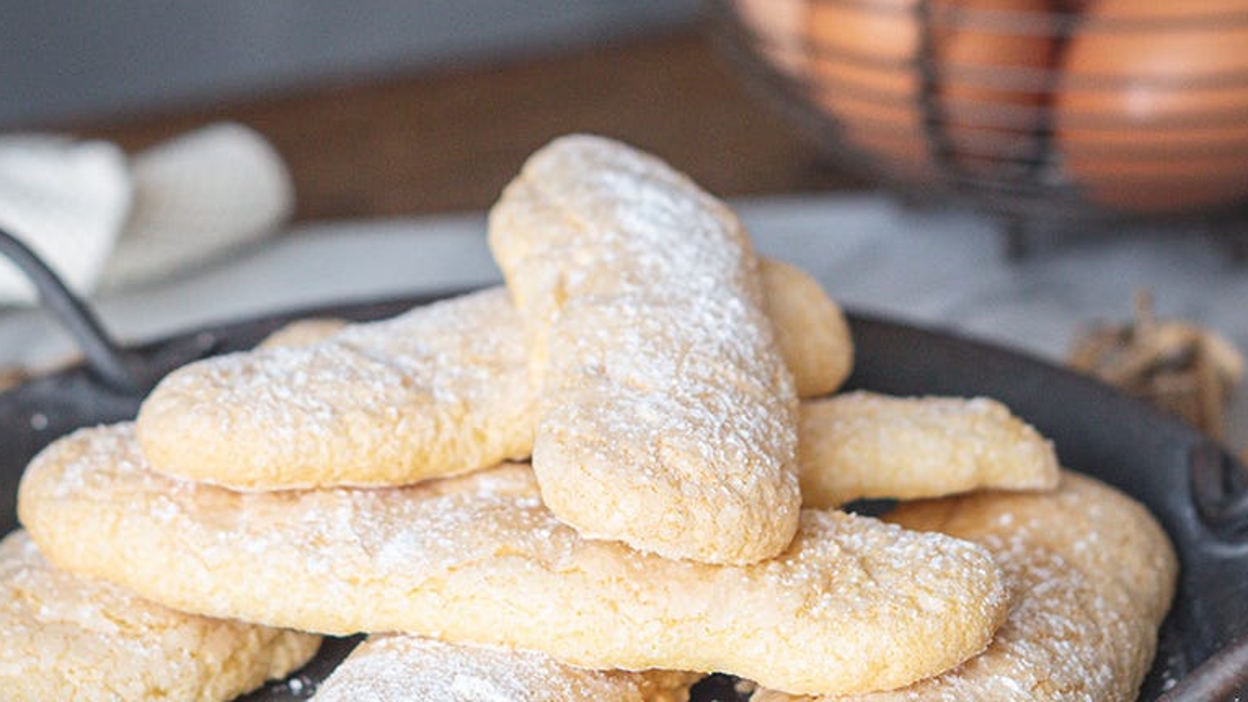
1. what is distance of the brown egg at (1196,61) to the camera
62.8 centimeters
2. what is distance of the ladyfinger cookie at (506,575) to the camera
45.8 centimeters
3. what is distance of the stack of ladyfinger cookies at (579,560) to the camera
45.7 centimeters
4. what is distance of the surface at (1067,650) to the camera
46.9 centimeters
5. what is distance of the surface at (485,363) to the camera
49.1 centimeters
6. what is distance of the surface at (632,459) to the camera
45.1 centimeters
